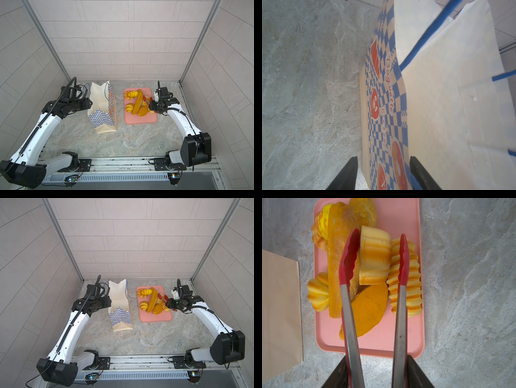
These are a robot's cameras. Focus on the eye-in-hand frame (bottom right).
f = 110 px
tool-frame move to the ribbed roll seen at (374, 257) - Left: 1 mm; up: 71 mm; forward: 97 mm.
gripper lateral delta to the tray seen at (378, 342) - Right: 7 mm.
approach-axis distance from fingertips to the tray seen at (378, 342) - 117 mm.
